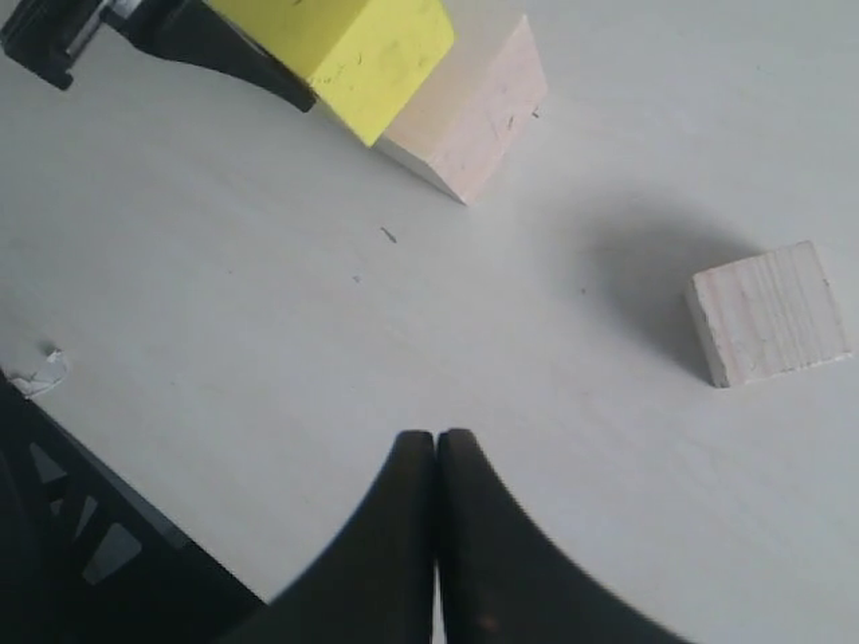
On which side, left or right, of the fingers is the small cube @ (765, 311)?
Right.

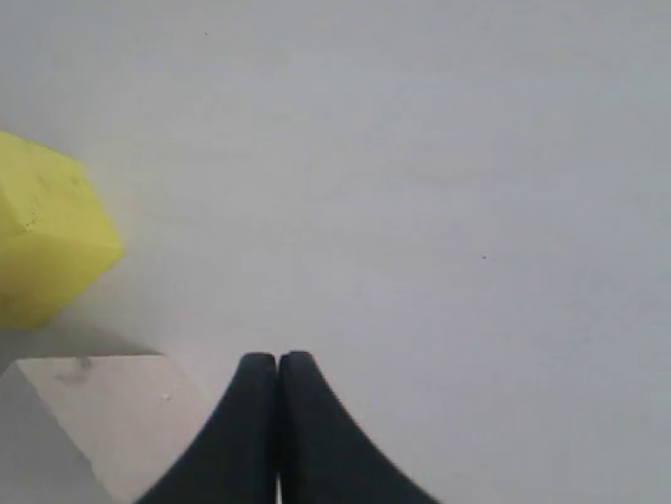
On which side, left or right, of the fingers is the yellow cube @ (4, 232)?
Left.

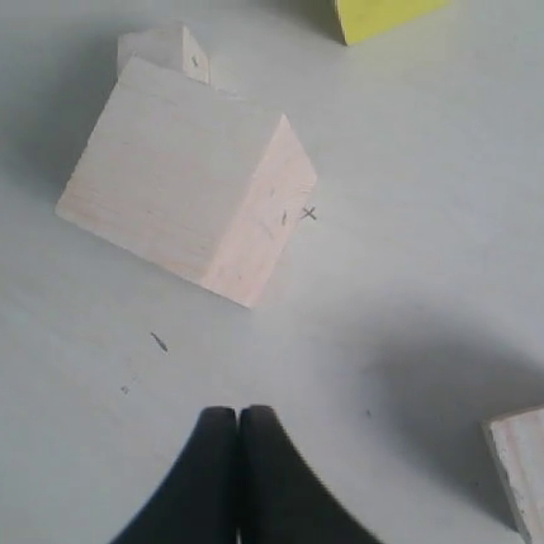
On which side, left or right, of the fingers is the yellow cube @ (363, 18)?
Right.

